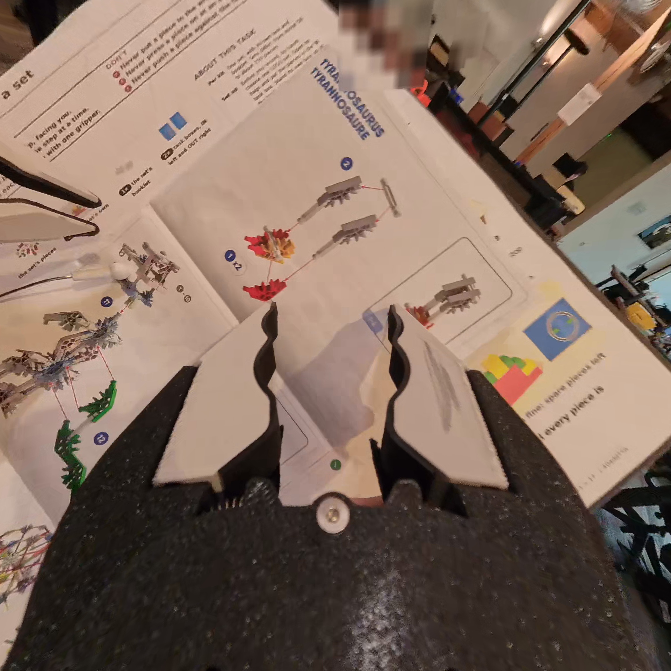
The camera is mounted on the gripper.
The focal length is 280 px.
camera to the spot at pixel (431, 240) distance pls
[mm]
169 millimeters

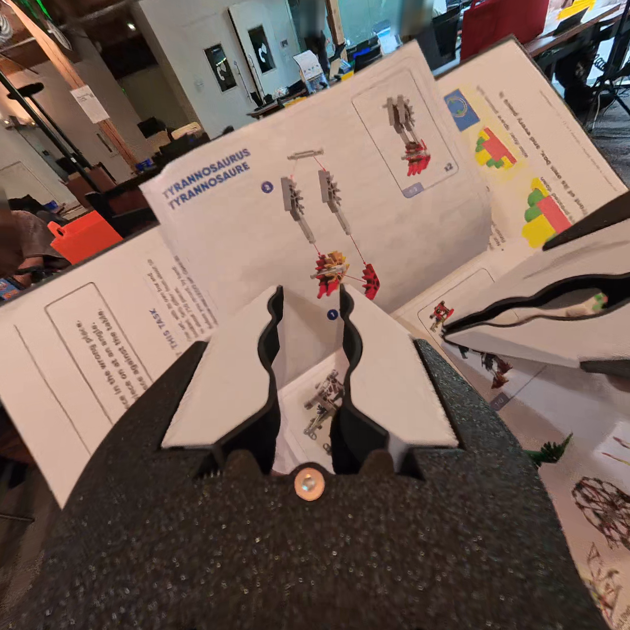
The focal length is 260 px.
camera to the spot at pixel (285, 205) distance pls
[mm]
158 millimeters

